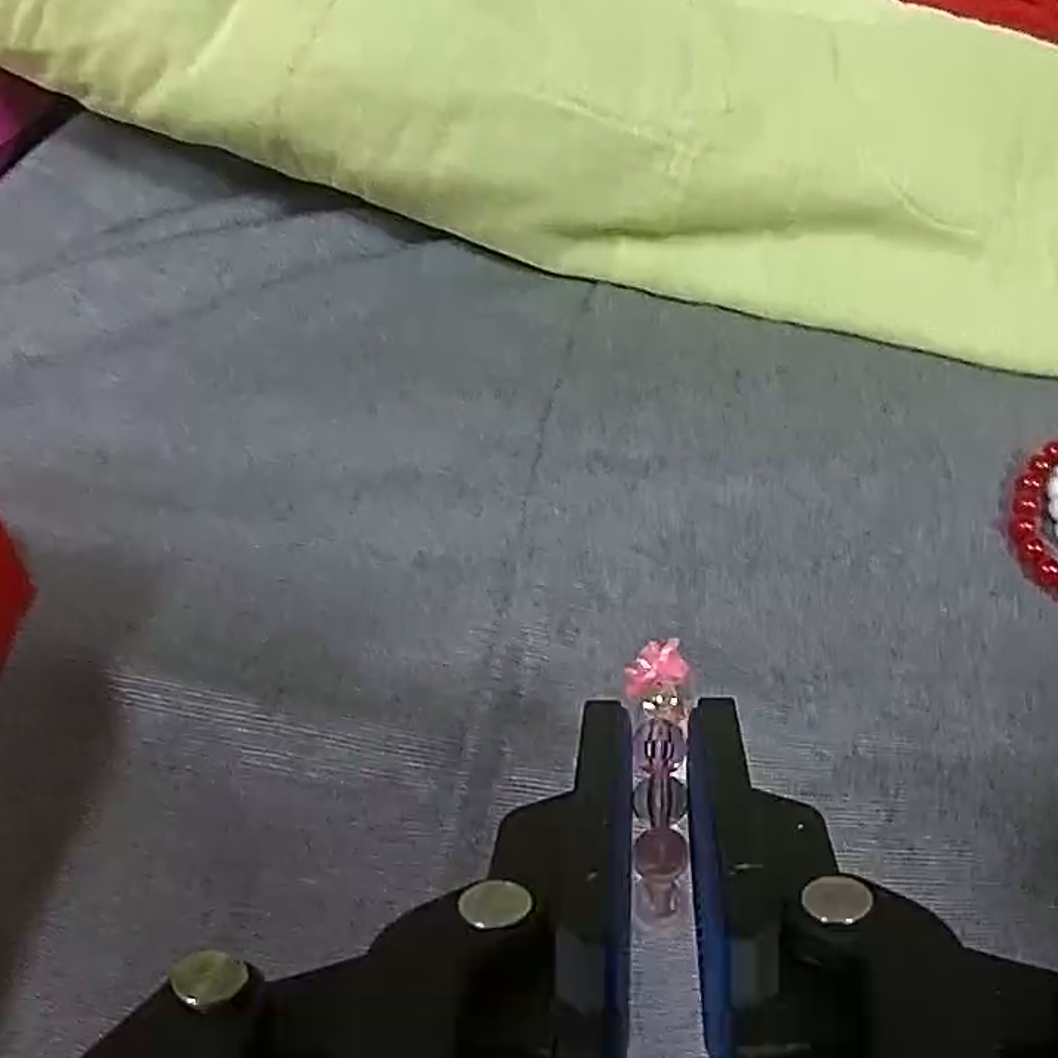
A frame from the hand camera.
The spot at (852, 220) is 38 mm above the bed.
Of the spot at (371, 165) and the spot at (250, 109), the spot at (250, 109) is higher.
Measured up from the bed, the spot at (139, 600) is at 0 mm.
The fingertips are 70 mm off the bed.
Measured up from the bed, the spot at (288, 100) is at 67 mm.
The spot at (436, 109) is 66 mm above the bed.
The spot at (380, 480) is 0 mm above the bed.
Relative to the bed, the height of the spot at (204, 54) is 84 mm.
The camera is 183 mm above the bed.
